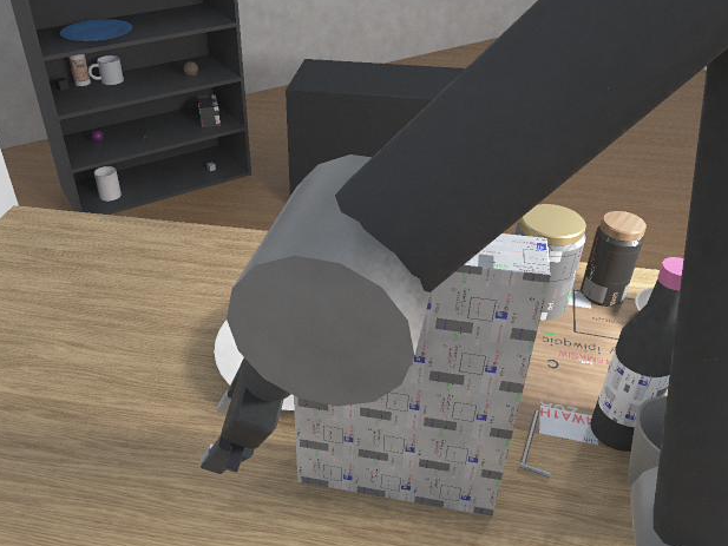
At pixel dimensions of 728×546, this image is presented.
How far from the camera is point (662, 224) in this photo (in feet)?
7.680

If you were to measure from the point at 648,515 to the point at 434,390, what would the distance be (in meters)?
0.187

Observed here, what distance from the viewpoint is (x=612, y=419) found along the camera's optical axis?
74.8 centimetres

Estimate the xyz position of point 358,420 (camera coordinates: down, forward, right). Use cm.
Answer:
(13.9, 64.1, -0.6)

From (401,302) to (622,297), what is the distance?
2.466 feet

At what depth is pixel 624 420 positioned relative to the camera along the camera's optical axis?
740 mm

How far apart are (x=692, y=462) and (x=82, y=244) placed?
917mm

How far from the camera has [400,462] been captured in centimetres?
66.8

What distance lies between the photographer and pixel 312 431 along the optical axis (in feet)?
2.172

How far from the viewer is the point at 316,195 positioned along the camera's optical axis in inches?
12.98

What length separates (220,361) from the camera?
2.720 ft

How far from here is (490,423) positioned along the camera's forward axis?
614 mm

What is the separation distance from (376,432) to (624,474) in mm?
289

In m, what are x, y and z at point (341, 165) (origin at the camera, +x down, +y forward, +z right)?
(-0.055, 0.350, -0.012)

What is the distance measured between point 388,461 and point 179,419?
0.860 feet

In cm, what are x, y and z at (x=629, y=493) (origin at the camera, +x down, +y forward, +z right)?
(22.9, 72.3, 27.5)

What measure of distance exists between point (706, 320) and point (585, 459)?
0.426 m

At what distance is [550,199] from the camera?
96.68 inches
